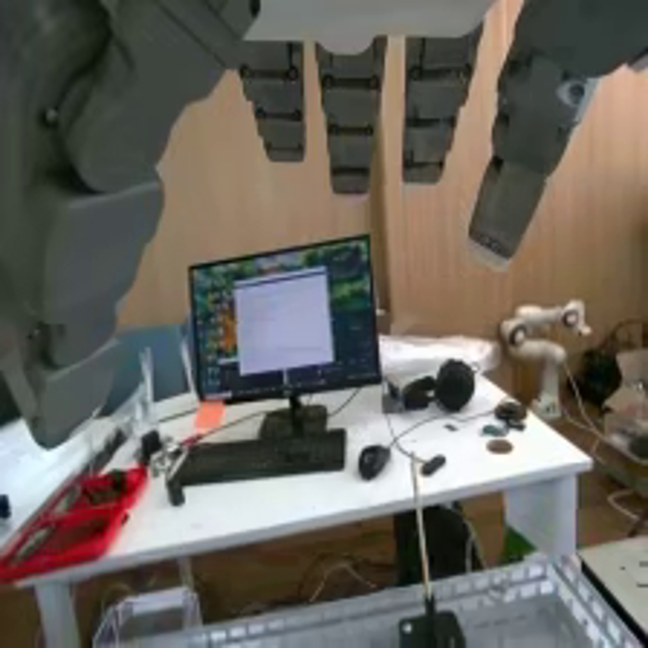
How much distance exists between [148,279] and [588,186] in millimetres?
3104

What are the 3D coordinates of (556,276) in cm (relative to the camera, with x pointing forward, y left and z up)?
(278.0, -161.4, 24.7)

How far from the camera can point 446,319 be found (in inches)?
106.47

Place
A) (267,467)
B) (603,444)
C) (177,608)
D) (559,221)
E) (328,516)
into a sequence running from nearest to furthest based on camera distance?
(177,608)
(328,516)
(267,467)
(603,444)
(559,221)

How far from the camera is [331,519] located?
0.804 meters

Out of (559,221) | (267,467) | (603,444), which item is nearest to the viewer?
(267,467)

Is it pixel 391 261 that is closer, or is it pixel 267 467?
pixel 267 467

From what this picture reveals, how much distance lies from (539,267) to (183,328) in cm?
245.2

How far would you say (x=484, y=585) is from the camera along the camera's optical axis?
507mm

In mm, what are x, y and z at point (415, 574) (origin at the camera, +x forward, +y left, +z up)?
(1229, -271, -591)

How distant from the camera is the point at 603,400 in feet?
9.024

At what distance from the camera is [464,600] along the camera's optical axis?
492 millimetres

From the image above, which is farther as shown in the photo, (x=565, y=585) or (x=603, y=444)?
(x=603, y=444)

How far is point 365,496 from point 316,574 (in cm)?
113.7

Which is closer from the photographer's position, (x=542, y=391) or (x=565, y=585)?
(x=565, y=585)

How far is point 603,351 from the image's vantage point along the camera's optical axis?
2853 millimetres

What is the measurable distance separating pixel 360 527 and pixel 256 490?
1.260 meters

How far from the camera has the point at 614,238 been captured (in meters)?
2.810

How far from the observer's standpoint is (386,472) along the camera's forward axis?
2.952ft

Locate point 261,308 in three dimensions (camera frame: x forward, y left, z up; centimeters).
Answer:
(115.2, 19.3, 3.2)

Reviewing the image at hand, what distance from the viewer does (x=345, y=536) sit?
1983 mm

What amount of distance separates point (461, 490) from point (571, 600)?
1.138 ft

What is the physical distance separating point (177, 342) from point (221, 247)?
57.4cm
